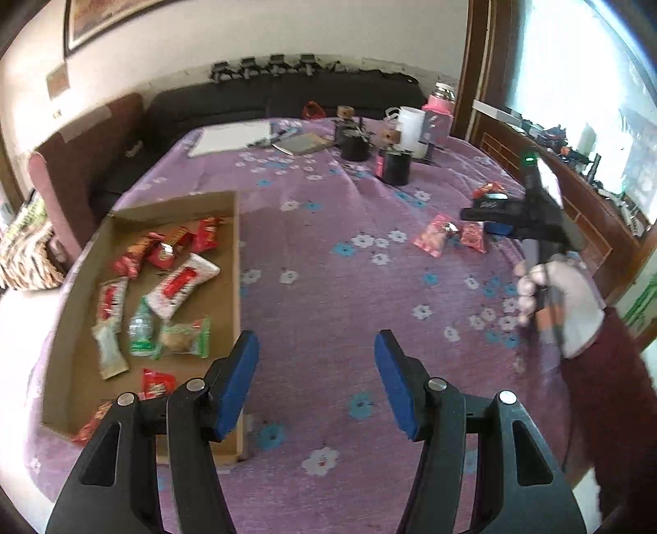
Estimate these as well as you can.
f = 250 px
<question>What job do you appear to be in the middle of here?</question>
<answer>Sorting snack packets into a box</answer>
<question>How far do you reckon the dark sofa seen at (267, 99) is from the pink packet seen at (433, 238)?</question>
<answer>55.0 inches.</answer>
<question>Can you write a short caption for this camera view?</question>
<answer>Robot grippers reach over a purple floral tablecloth beside an open box of wrapped snacks.</answer>
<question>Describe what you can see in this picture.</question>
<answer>Black grippers with blue tips hover over a table with a purple flowered cloth, an open box of colourful packets, some cups and jars at the far end, a dark sofa behind, and a gloved hand holding a device on the right.</answer>
<question>How far are the point at (329, 218) and the point at (327, 200) from each other?</question>
<answer>1.7 inches.</answer>
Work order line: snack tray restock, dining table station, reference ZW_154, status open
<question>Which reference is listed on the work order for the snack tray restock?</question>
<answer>ZW_154</answer>
<question>Work out how far the point at (327, 200) is from the camera's viewpoint.</question>
<answer>14.1 inches.</answer>
